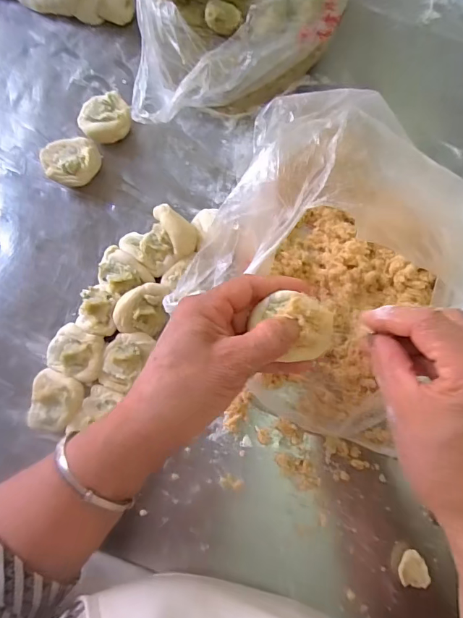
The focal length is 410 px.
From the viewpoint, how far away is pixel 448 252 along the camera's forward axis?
30.6cm

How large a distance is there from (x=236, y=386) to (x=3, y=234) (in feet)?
0.96

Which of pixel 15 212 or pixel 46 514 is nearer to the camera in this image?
pixel 46 514

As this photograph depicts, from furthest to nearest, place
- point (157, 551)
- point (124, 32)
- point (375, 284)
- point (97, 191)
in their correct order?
point (124, 32) > point (97, 191) > point (375, 284) > point (157, 551)

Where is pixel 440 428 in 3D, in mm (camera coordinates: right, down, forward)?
(113, 64, 221)

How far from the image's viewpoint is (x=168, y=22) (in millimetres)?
374

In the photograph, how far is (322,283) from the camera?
0.38 m

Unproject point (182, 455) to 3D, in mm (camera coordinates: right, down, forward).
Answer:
(-42, 127, 354)

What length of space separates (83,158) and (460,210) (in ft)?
1.09

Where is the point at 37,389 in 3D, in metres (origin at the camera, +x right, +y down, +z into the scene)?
(-0.165, 0.068, 0.347)

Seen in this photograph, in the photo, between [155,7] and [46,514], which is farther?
[155,7]

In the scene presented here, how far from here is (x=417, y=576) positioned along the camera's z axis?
323 millimetres

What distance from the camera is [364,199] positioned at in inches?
11.19

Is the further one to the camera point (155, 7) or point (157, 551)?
point (155, 7)

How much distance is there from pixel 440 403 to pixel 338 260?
17.8 centimetres

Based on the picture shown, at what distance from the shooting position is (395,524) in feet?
1.12

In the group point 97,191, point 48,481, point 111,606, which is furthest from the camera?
point 97,191

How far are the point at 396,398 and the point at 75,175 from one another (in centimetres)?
33.7

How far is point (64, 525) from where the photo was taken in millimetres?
244

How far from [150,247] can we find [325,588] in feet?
1.05

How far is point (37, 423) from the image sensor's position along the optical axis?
0.34m

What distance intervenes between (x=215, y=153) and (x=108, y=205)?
0.405 ft

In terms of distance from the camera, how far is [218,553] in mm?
336
